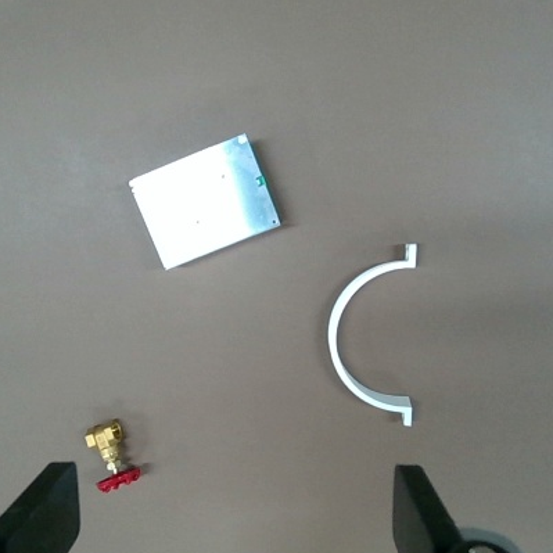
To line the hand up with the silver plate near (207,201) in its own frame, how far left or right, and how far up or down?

left by 5.4 centimetres, up by 12.0 centimetres

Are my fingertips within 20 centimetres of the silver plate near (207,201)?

no

